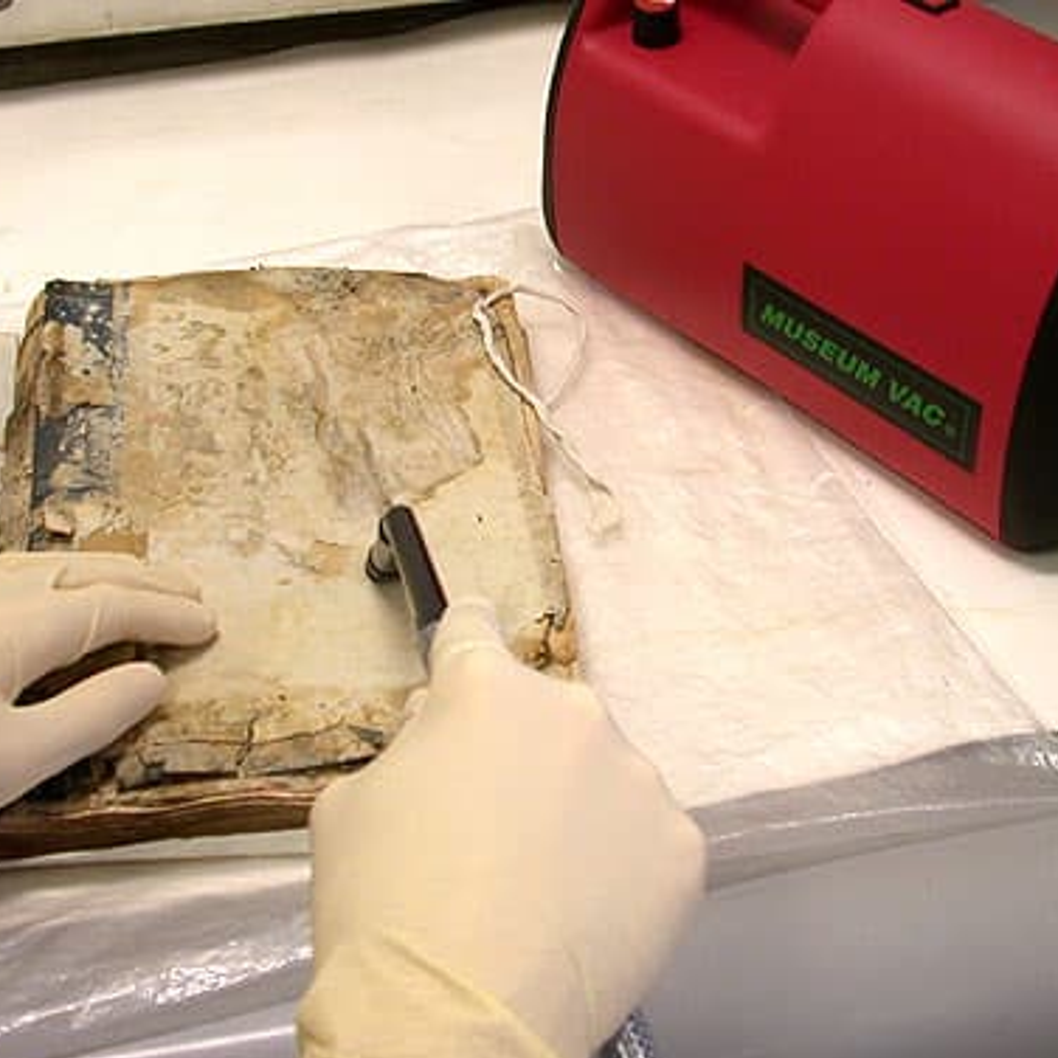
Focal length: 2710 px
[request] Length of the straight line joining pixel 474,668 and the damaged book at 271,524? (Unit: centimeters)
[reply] About 18.4 cm, straight-line.
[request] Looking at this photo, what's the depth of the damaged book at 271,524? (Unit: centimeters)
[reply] 109.5 cm from the camera.
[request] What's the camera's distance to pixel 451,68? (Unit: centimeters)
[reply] Approximately 140.4 cm.
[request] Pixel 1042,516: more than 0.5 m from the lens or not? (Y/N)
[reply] Y
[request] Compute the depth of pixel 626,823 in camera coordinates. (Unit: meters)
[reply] I'd say 0.928 m.
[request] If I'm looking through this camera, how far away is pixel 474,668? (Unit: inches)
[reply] 37.1 in, roughly.
